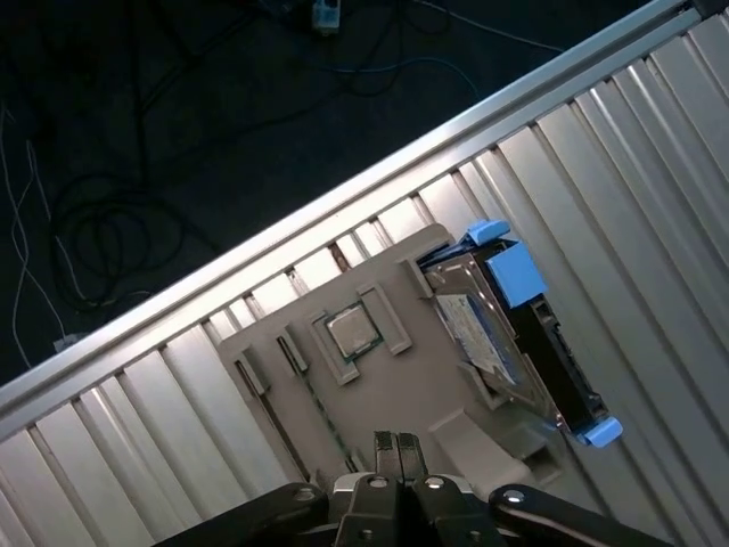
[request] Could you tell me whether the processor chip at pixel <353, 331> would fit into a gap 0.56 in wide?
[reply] no
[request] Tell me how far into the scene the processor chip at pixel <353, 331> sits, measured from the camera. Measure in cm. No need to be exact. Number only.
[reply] 35
